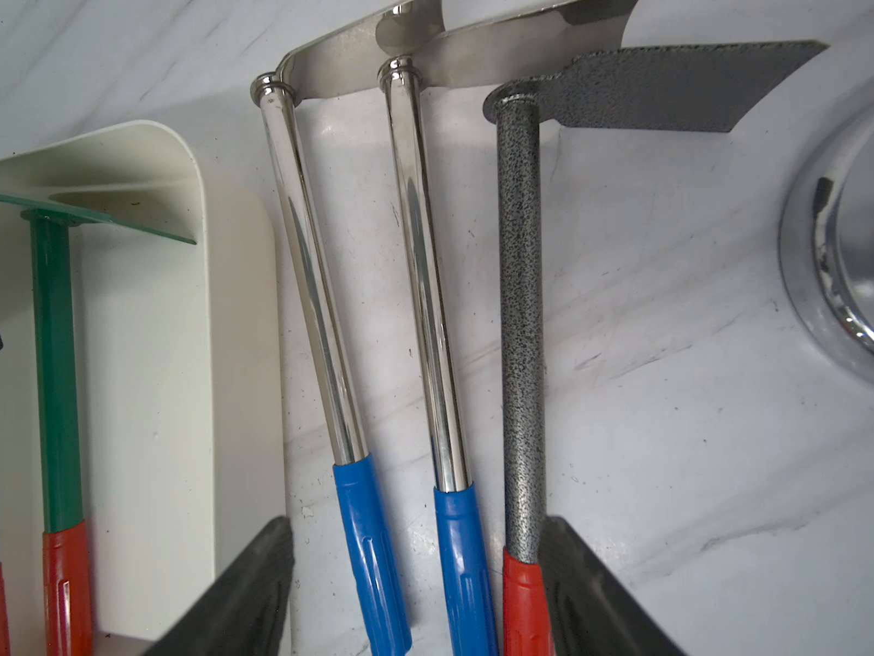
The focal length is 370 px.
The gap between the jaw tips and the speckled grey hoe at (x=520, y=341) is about 12.1 cm.
